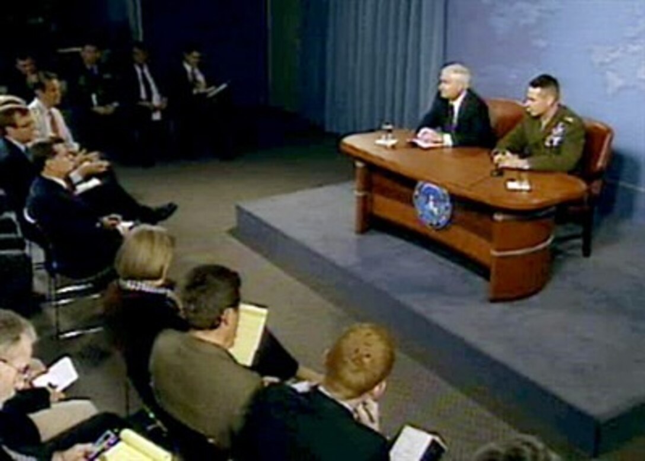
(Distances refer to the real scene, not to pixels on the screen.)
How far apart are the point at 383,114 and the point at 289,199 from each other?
2270 millimetres

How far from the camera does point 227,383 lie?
2504mm

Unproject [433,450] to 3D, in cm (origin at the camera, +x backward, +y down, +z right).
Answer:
(-251, 61, 31)

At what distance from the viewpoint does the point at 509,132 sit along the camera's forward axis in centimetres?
563

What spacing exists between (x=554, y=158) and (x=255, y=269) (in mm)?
1843

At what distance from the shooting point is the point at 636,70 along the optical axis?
557 cm

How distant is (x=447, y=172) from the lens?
4699mm

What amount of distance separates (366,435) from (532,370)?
5.91 ft

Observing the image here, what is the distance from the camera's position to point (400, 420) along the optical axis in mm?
3822

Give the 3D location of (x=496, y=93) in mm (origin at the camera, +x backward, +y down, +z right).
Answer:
(-6590, -995, 1262)

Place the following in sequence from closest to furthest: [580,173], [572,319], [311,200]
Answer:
[572,319] → [580,173] → [311,200]

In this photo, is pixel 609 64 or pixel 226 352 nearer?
pixel 226 352

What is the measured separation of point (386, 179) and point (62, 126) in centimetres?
230

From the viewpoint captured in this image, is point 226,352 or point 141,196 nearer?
point 226,352

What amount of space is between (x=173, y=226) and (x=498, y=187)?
2.57m

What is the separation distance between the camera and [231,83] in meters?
9.60

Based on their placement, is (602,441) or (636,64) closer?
(602,441)

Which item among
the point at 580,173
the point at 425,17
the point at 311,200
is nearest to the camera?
the point at 580,173

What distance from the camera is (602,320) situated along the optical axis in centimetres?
427

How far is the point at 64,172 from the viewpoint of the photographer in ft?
14.8

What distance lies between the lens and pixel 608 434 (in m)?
3.48

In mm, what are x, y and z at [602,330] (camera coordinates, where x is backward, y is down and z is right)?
(-4164, 460, 1283)

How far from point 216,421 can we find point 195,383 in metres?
0.12
